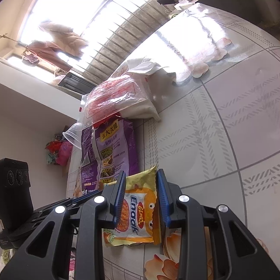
Tell me if point column 94, row 222 is beyond 2.3 cm from the camera.
Yes.

Please tell me the depth of the counter seen at column 249, row 129 as seen from the camera. I need it in centimeters.
7 cm.

If I'm looking through this camera, how far away is point column 155, row 54, in centimeters?
25 cm.

Is point column 187, row 59 more distant from the camera than 30 cm?
No.

distance from the counter seen at column 249, row 129 to point column 57, row 144, in centimeters?
153 cm.

Any idea how far point column 187, row 59 is from point column 214, row 72, in centimeters?
6 cm.

Say the depth of point column 127, row 214. I need it in centimeters.
13 cm.

what's the gap in depth from point column 61, row 207 to point column 57, row 144
I need it in centimeters.
118 cm.

